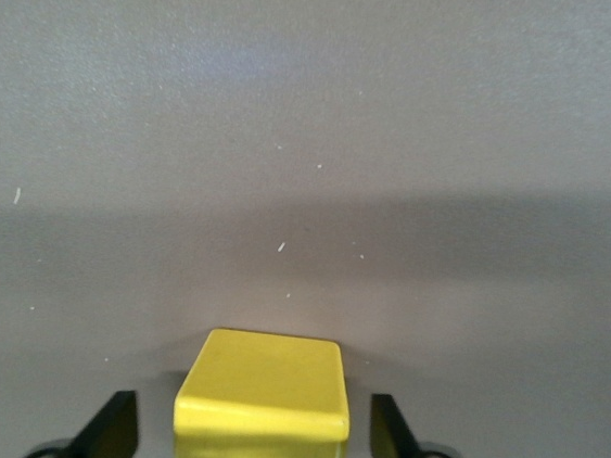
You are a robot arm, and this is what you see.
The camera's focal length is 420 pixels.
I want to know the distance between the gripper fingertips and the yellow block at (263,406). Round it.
5 cm
